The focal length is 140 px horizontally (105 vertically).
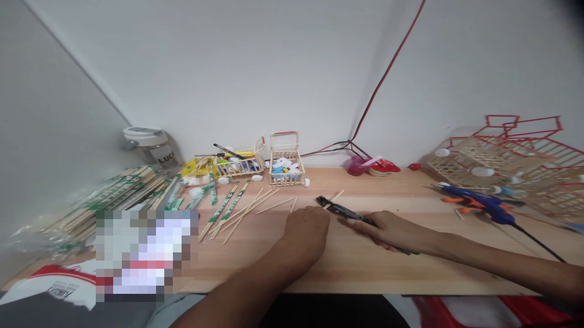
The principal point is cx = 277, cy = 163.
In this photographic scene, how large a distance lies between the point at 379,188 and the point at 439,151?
9.46 inches

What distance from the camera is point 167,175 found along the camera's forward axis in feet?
1.374

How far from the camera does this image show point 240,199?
378mm

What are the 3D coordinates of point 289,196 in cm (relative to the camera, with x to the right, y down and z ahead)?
(3.2, 11.8, 38.9)

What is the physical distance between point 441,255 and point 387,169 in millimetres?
345

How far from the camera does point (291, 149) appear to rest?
460 mm

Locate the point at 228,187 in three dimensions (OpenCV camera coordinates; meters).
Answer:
(-0.140, 0.088, 0.417)

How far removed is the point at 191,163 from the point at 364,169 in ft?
1.807

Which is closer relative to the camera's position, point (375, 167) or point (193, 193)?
point (193, 193)

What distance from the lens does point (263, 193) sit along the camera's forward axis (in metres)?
0.400

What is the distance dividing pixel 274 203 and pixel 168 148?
1.210 ft

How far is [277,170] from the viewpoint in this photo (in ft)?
1.379

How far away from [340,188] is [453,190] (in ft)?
0.932

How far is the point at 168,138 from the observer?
0.419 metres

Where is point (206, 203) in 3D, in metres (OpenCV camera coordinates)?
(-0.178, 0.133, 0.364)

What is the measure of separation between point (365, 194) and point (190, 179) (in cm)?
49.9

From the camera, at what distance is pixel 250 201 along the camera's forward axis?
1.221 ft

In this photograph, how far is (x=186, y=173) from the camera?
0.427 m

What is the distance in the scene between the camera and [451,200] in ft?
1.266
